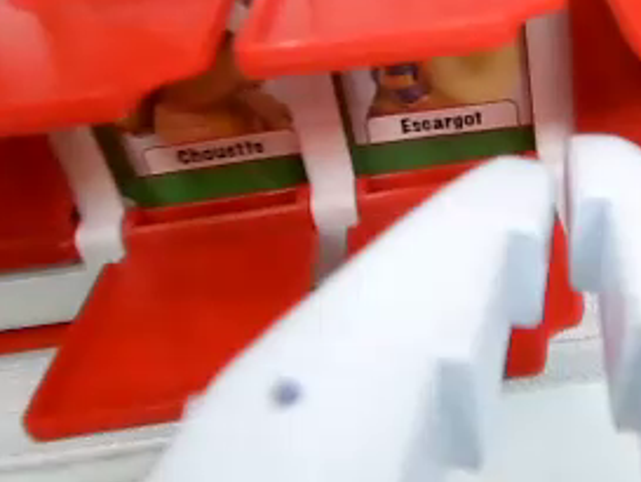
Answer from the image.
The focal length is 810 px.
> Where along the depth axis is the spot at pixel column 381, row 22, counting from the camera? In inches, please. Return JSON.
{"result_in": 2.6}
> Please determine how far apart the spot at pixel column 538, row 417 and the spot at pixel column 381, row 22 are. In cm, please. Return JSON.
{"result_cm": 10.6}
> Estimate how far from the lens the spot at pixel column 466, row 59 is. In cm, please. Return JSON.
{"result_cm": 10.7}
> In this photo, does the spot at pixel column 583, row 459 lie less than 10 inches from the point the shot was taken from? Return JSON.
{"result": true}
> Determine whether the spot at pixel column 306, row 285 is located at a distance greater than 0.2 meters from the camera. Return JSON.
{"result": false}
